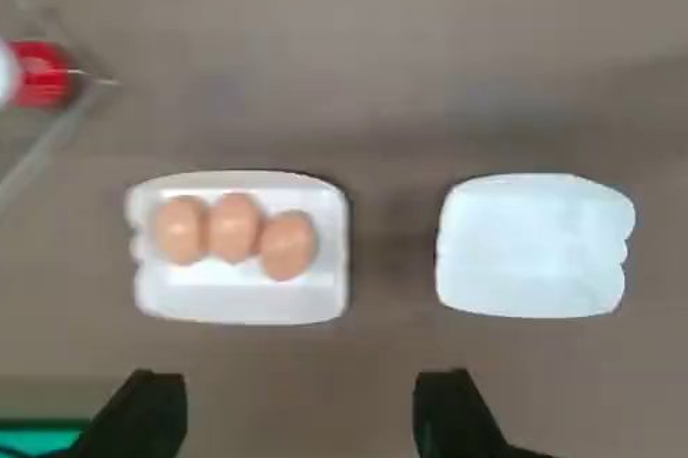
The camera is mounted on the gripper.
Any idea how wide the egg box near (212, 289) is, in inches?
5

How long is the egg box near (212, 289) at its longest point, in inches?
7

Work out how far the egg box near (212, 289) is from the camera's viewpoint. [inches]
18

